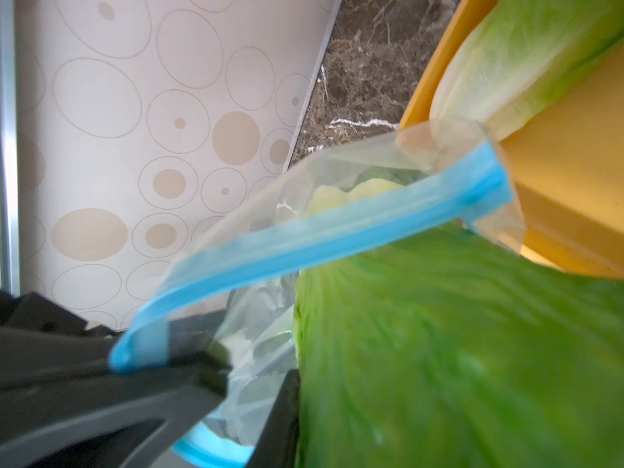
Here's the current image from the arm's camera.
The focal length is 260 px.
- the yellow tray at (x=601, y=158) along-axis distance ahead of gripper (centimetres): 18.5
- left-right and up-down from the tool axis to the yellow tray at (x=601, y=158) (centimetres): right 26.1 and up 3.7
